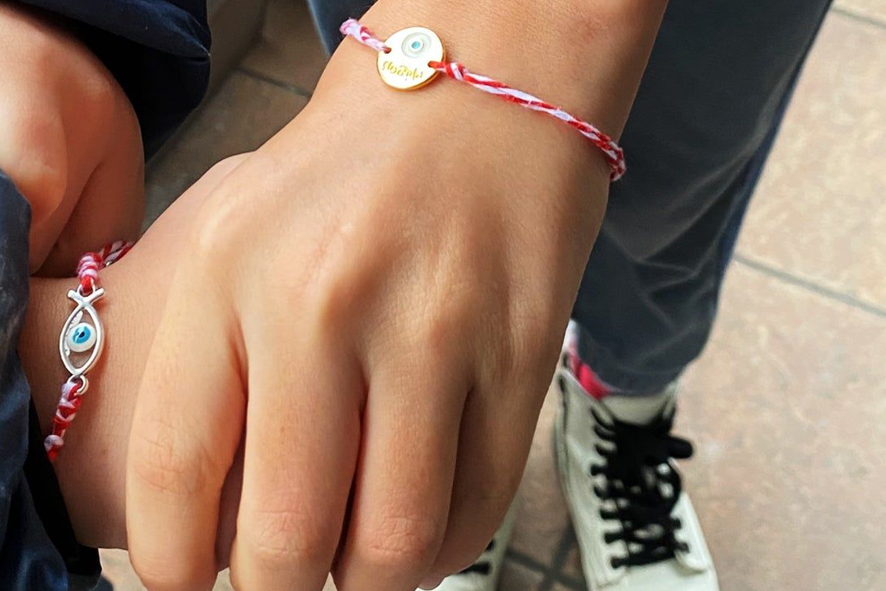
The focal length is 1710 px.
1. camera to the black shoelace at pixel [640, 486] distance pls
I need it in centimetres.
114.8 cm
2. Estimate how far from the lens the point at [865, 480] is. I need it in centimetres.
121.2 cm
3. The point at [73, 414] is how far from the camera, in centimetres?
55.4 cm
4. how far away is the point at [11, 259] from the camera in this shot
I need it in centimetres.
53.5 cm
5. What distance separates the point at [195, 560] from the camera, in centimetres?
52.4 cm
